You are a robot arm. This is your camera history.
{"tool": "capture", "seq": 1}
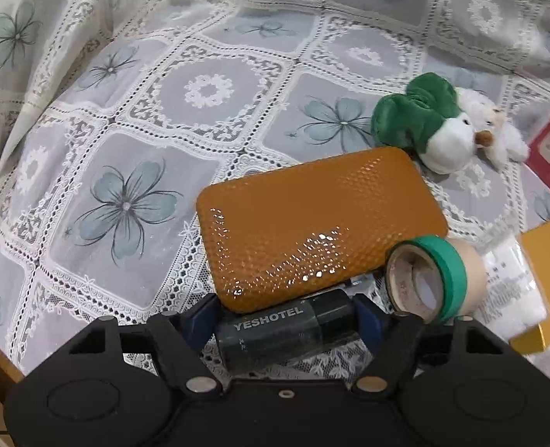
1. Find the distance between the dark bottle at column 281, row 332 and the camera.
roughly 12.4 centimetres
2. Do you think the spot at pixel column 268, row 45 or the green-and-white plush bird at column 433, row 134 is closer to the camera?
the green-and-white plush bird at column 433, row 134
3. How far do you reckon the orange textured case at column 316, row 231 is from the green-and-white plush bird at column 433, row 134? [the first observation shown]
roughly 11.0 centimetres
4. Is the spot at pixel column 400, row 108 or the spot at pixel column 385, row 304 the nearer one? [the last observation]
the spot at pixel column 385, row 304
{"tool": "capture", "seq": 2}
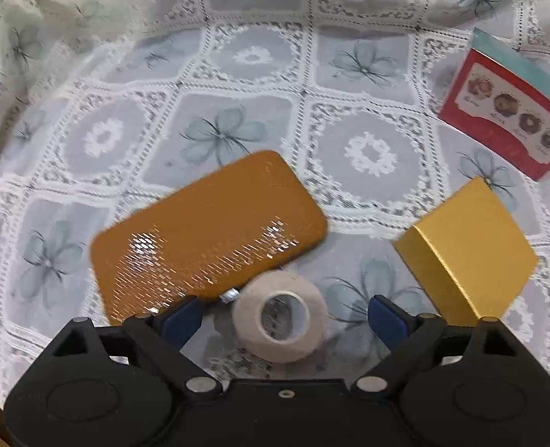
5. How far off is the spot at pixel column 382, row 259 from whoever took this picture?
roughly 18.1 centimetres
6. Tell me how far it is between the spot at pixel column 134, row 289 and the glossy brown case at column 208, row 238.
roughly 5.5 centimetres
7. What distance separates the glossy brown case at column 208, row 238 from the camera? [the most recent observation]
roughly 16.9 centimetres
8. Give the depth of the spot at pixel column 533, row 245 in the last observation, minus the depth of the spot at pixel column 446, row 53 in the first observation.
-7.5 centimetres
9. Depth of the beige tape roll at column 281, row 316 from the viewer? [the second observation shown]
roughly 16.2 centimetres
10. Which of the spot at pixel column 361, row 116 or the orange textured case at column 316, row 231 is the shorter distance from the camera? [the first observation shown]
the orange textured case at column 316, row 231
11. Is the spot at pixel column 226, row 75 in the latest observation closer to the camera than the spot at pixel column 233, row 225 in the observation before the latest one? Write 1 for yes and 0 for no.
0
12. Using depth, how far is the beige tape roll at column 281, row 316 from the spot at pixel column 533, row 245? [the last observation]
roughly 22.9 centimetres
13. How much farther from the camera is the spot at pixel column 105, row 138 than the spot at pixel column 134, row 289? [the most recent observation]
roughly 7.6 centimetres
